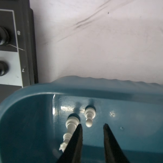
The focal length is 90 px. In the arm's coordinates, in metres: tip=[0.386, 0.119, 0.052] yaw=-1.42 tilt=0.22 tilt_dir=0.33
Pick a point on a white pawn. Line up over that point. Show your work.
White pawn: pixel (89, 114)
Going straight down, the gripper lands at: (91, 114)
Error right in the picture: about -0.004 m
Error up in the picture: about -0.004 m
Picture right, in the arm's axes = (cos(yaw), sin(yaw)) = (cos(-1.42), sin(-1.42)) = (0.150, -0.989)
Picture up, in the arm's axes = (-sin(yaw), cos(yaw)) = (0.989, 0.150)
Move = error right * picture right + error up * picture up = -0.004 * (0.150, -0.989) + (-0.004) * (0.989, 0.150) = (-0.005, 0.003) m
Goal = tip + move = (0.386, 0.119) + (-0.005, 0.003) = (0.381, 0.122) m
Length of the move = sqrt((-0.005)^2 + 0.003^2) = 0.006 m
Lined up to begin with (within 0.02 m)? 0.006 < 0.02, so yes
